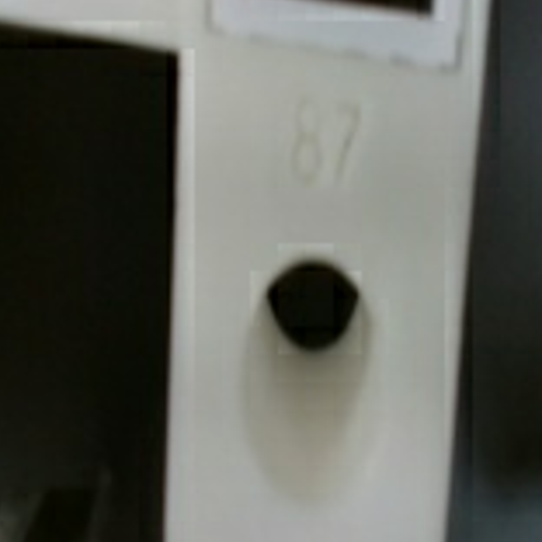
From this vantage point, how far off is pixel column 335, row 470?

approximately 65 mm

How far away from the viewer does pixel column 112, row 130 sit?

approximately 87 mm

Tell me how far into the scene pixel column 19, row 345 sits, measured from the camera.

approximately 92 mm

What's the camera depth reading for pixel column 64, row 109?

approximately 87 mm

